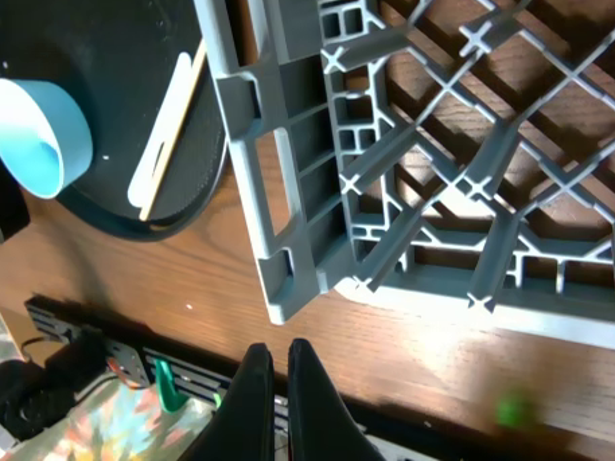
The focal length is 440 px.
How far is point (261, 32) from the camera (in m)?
0.22
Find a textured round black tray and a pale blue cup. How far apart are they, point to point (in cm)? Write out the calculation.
Textured round black tray: at (86, 32), depth ≈ 37.5 cm
Pale blue cup: at (38, 143), depth ≈ 46.9 cm
Gap across the image ≈ 12.3 cm
Depth gap = 46.9 - 37.5 = 9.4 cm
Total distance = sqrt(gap across the image^2 + depth gap^2) = sqrt(12.3^2 + 9.4^2) = 15.5 cm
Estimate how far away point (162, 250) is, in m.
0.46
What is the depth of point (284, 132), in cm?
23.6
